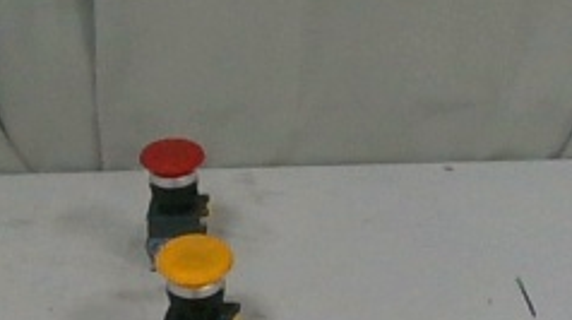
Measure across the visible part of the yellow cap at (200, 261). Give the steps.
Actual size ≈ 3.7 cm
Opposite edges: (157, 261), (231, 261)
Apparent size = 231 - 157 = 74 px
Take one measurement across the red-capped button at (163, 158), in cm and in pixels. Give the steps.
Actual size ≈ 3.7 cm
Opposite edges: (140, 158), (203, 158)
Apparent size = 203 - 140 = 63 px
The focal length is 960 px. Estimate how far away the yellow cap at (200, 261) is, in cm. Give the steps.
Depth = focal length × actual size / apparent size = 960 × 3.7 / 74 = 48.0 cm
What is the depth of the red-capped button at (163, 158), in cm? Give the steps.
Depth = focal length × actual size / apparent size = 960 × 3.7 / 63 = 56.4 cm
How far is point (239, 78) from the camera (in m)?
0.655
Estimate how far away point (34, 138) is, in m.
0.687
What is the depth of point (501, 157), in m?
0.698
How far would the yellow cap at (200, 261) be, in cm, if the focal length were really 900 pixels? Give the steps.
Depth = focal length × actual size / apparent size = 900 × 3.7 / 74 = 45.0 cm
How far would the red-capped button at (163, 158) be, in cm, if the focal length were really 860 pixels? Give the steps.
Depth = focal length × actual size / apparent size = 860 × 3.7 / 63 = 50.5 cm
